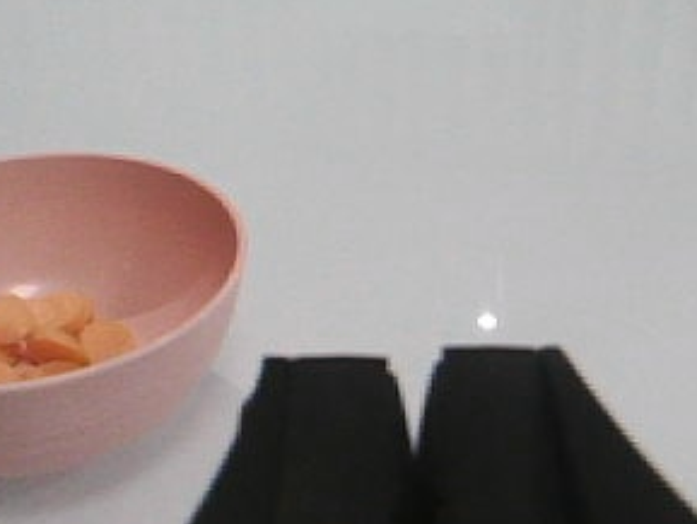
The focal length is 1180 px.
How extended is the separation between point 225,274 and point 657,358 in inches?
6.16

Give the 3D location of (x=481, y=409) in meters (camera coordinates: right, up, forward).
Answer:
(0.011, -0.012, 0.099)

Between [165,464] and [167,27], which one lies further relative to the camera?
[167,27]

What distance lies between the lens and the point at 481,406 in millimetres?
100

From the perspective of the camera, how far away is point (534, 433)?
9.8 centimetres

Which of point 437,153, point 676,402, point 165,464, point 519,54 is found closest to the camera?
point 165,464

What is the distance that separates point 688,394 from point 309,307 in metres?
0.14

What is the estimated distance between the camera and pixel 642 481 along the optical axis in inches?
3.61

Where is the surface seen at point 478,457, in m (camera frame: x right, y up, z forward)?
(0.010, -0.015, 0.093)

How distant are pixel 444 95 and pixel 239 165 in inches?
4.99

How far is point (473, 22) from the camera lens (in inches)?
27.60

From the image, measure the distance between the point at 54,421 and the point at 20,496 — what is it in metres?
0.05

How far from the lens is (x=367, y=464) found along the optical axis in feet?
0.31

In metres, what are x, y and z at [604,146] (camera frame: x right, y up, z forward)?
(0.122, 0.055, 0.563)

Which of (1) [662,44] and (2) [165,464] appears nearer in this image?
(2) [165,464]

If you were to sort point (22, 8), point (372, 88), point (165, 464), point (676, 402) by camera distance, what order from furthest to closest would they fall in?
point (22, 8)
point (372, 88)
point (676, 402)
point (165, 464)

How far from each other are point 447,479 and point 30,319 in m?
0.33

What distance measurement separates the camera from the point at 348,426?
0.10m

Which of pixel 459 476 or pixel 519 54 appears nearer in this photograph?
pixel 459 476

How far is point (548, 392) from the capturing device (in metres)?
0.10

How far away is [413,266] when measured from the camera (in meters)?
0.47

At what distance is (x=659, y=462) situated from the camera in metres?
0.38

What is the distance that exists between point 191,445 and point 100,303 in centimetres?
6.8
